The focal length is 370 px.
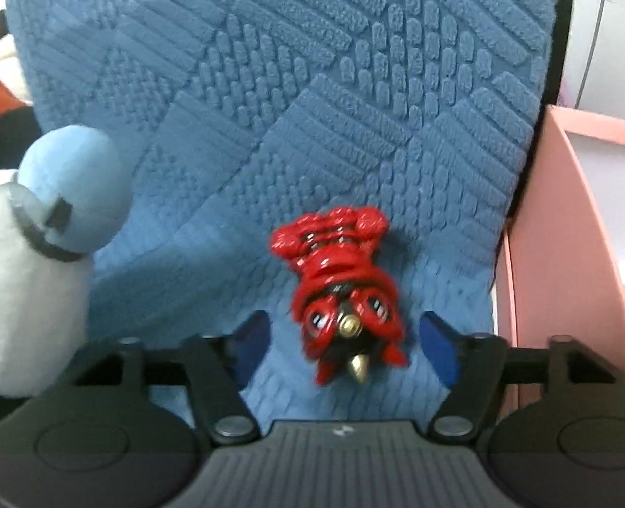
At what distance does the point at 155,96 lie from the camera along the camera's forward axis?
0.653 ft

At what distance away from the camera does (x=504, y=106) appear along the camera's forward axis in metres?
0.141

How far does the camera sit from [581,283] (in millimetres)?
104

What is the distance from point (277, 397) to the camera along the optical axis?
195 mm

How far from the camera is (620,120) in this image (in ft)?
0.445

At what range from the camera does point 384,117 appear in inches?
6.89

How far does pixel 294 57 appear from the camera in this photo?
0.164 metres

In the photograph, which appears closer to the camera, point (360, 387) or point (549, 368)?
point (549, 368)

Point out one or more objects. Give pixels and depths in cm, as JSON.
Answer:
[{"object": "red toy", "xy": [345, 292], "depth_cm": 16.6}, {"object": "bumpy blue fabric cushion", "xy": [288, 84], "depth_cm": 17.3}]

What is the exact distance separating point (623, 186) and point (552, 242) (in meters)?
0.089

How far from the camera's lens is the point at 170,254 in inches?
10.75

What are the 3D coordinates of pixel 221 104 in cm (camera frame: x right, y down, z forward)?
(-5.1, -8.1, 19.4)

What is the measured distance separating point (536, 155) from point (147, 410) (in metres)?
0.186

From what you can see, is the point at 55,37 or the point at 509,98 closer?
the point at 509,98

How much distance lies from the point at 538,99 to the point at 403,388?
0.155 meters

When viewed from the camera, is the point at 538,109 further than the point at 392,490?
Yes

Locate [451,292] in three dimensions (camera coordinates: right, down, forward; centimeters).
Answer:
(8.1, 2.3, 21.1)

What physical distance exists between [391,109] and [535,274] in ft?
0.341
